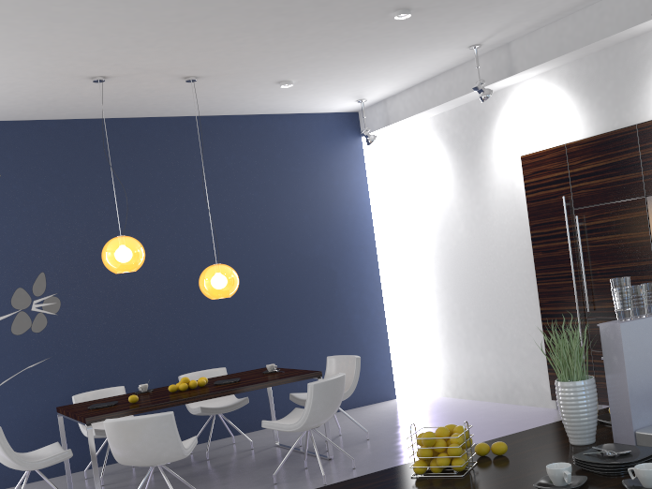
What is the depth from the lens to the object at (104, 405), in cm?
683.4
